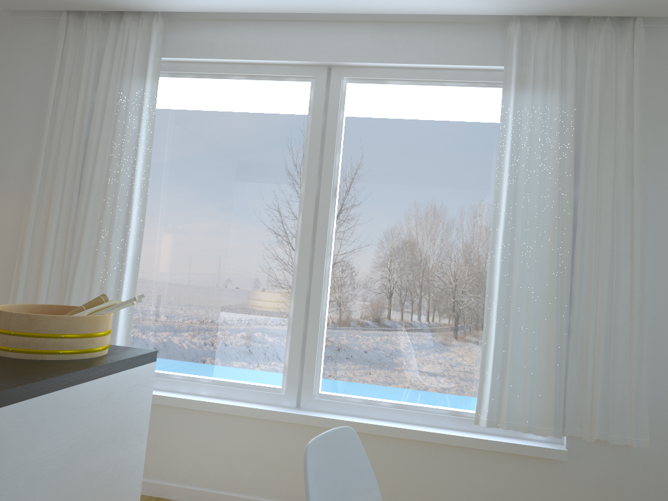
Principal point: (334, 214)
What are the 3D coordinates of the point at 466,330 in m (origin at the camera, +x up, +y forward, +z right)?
(-0.61, 3.05, 0.70)

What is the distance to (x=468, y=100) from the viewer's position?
3.18 metres

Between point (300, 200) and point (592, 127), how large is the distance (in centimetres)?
157

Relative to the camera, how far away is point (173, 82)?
349 centimetres

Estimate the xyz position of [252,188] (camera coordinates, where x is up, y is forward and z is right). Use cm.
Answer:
(15, 334, -47)

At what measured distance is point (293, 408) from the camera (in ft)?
10.2

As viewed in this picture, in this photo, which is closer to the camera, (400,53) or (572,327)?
(572,327)

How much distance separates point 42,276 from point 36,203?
17.3 inches

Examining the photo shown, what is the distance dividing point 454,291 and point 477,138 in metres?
0.84

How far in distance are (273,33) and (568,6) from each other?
5.18 ft

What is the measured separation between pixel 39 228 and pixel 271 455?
185 centimetres

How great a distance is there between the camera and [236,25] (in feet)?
11.0

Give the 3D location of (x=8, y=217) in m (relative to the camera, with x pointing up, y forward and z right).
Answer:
(-0.02, 3.48, -1.96)

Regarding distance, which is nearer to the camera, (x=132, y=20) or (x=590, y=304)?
(x=590, y=304)

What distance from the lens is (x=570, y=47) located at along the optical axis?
2.97 metres

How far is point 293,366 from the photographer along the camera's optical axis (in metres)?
3.15

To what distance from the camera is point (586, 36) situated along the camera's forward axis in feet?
9.81

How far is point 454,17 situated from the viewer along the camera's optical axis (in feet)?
10.3

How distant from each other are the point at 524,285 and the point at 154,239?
2.08 m

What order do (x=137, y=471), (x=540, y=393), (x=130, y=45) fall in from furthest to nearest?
(x=130, y=45) → (x=540, y=393) → (x=137, y=471)

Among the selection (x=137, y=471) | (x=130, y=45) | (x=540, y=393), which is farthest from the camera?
(x=130, y=45)

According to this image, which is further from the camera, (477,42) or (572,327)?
(477,42)

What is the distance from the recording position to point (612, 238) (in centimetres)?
282
